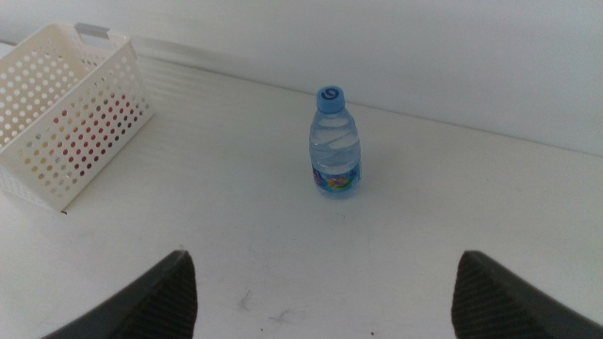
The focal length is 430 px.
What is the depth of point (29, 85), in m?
0.691
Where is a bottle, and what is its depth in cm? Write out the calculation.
Position in the image: (334, 132)
Opposite edges: (309, 144), (358, 140)
Size in pixels = sqrt((358 - 309)^2 + (144 - 140)^2) = 49 px
Real size: about 6.0 cm
Distance = focal length * real size / size in pixels = 430 * 6.0 / 49 = 52.7 cm
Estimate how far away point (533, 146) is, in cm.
61.9
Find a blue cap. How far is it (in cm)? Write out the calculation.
Position in the image: (330, 95)
Opposite edges: (317, 99), (344, 99)
Size in pixels = 344 - 317 = 27 px
Real size: about 3.0 cm
Distance = focal length * real size / size in pixels = 430 * 3.0 / 27 = 47.8 cm
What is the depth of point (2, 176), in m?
0.562
